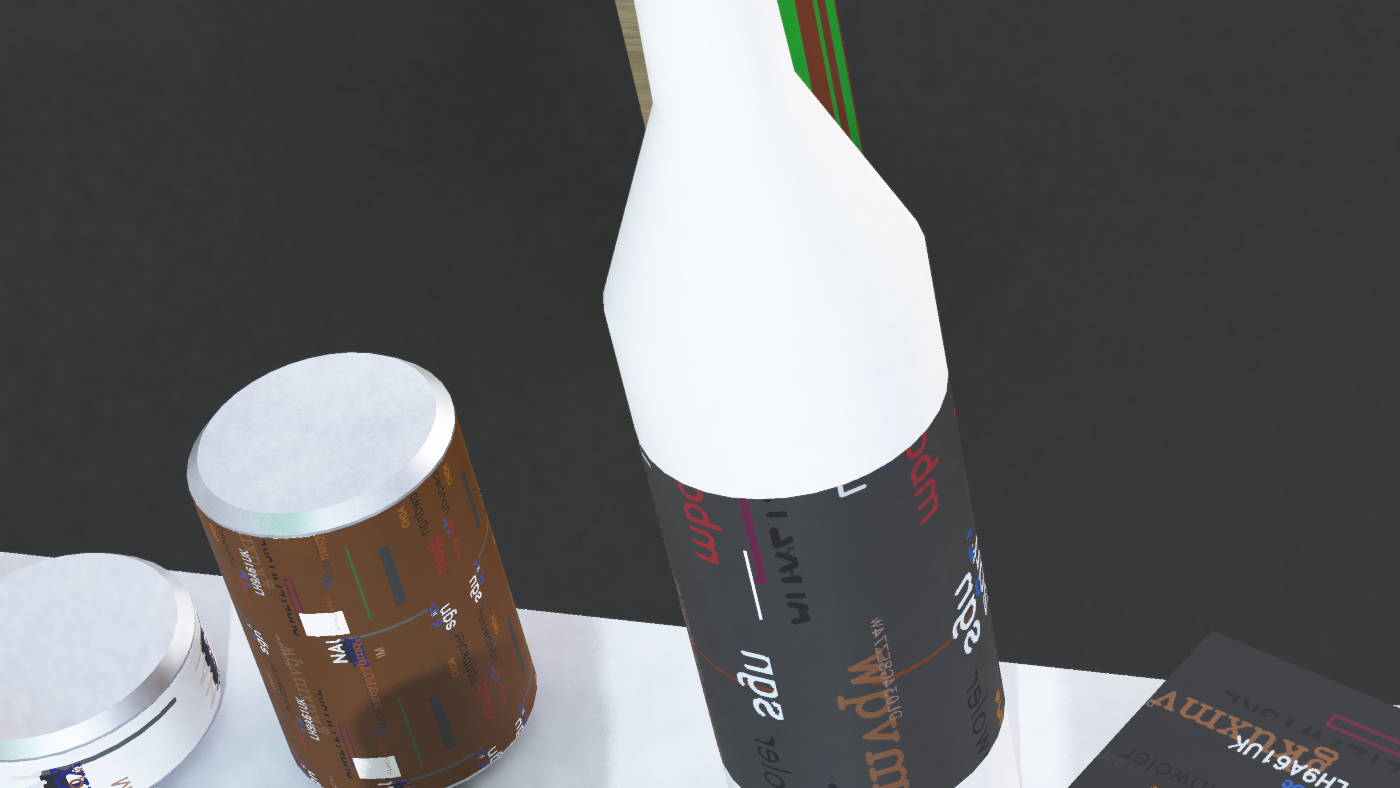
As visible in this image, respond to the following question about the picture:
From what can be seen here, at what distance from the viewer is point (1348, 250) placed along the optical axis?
2239mm

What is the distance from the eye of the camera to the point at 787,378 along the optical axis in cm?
67.1

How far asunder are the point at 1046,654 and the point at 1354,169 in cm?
55.4

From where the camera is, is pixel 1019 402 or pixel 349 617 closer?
pixel 349 617

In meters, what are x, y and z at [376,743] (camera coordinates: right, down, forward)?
(-0.089, 0.096, 0.834)

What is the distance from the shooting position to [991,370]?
86.96 inches

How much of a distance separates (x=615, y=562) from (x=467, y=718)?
1284mm

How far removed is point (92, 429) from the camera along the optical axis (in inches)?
92.82

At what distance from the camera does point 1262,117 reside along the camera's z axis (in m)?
2.388

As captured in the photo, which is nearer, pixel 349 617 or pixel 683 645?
pixel 349 617

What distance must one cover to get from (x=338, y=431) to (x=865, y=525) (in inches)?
6.83

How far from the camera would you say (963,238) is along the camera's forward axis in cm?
233.8

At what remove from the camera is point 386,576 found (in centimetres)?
79.9

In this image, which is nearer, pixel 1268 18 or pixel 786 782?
pixel 786 782

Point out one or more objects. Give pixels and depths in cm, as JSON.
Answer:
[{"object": "can", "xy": [365, 572], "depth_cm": 79.6}]

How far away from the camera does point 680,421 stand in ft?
2.259

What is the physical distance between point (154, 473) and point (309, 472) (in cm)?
153.4

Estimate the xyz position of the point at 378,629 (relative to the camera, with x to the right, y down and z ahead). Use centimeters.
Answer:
(-8.6, 6.3, 80.8)
